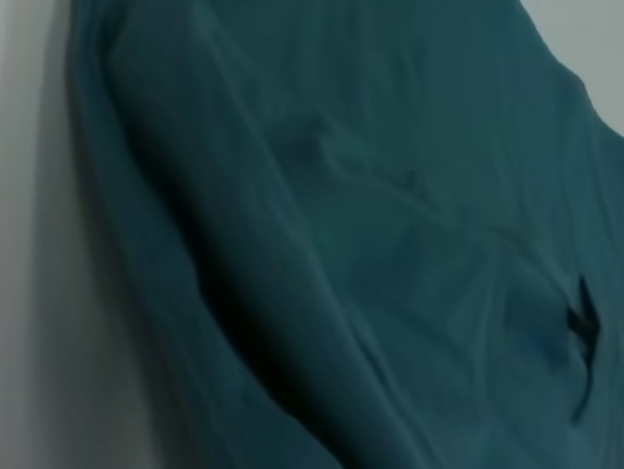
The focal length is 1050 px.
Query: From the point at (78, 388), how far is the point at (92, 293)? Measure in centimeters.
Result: 2.3
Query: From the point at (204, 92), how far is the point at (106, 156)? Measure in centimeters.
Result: 2.9
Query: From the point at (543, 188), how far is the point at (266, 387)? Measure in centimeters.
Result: 32.9
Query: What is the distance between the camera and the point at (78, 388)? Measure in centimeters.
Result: 22.0
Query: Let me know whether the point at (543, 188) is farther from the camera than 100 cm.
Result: No.
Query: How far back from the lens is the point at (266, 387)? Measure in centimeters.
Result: 25.5
